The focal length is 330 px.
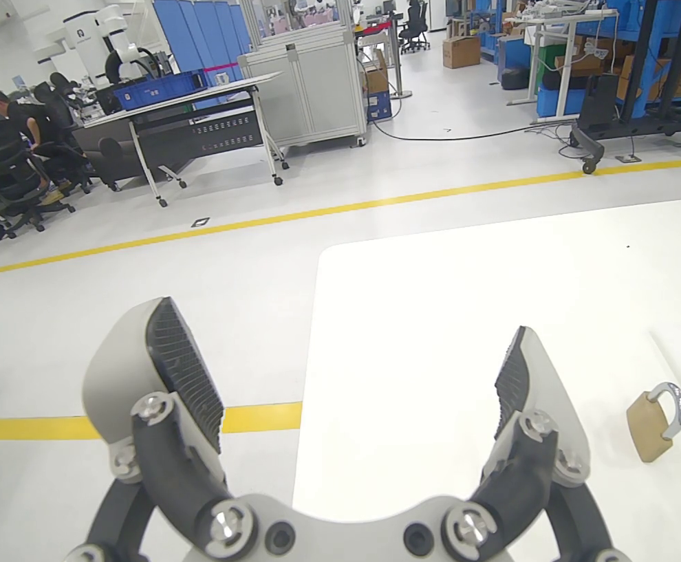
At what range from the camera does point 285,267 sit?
172.9 centimetres

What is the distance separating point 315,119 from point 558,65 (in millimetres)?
2004

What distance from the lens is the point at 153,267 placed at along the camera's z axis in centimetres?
198.4

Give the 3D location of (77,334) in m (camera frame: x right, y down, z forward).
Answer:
(-1.334, 0.268, 1.643)

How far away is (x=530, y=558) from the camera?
7.63 inches

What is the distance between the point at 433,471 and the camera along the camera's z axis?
250mm

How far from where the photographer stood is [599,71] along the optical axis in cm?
245.1

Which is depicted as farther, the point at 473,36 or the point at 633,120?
the point at 473,36

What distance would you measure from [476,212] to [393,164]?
89.6cm

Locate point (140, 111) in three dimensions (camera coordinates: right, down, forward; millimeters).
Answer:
(-1376, -1168, 2346)

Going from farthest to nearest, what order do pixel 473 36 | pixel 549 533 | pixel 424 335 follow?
pixel 473 36 → pixel 424 335 → pixel 549 533

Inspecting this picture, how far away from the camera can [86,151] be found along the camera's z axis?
299.7 cm

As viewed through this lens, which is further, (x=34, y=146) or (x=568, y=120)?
(x=34, y=146)

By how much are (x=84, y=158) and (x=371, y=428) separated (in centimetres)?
426.6

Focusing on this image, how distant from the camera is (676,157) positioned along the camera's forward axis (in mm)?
1884

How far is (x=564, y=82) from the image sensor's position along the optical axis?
2.529m

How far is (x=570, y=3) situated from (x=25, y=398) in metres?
4.215

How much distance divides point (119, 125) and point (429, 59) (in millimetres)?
4676

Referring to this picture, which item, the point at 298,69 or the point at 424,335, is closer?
the point at 424,335

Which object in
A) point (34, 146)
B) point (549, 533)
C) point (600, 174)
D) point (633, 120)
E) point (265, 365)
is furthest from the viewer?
point (34, 146)

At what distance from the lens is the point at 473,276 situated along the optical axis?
40.6 cm

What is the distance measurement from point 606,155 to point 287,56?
2.332 meters

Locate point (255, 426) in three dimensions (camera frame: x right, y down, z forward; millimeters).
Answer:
(-283, 480, 1058)
